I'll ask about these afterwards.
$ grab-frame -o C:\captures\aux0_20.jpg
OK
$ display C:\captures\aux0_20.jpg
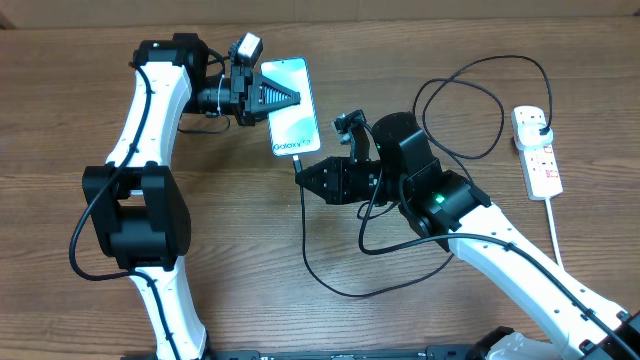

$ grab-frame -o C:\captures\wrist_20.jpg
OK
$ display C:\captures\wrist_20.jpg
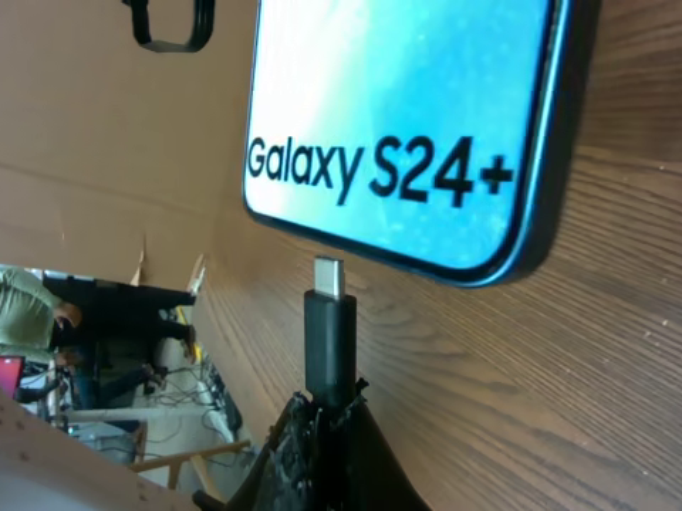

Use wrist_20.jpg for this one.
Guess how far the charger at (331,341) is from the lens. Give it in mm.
87 millimetres
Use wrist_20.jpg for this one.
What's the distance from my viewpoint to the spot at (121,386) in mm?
3379 millimetres
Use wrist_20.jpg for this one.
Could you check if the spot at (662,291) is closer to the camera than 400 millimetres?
Yep
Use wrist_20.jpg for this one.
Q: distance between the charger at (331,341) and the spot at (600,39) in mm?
326 millimetres
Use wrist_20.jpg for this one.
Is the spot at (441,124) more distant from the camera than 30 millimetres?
Yep
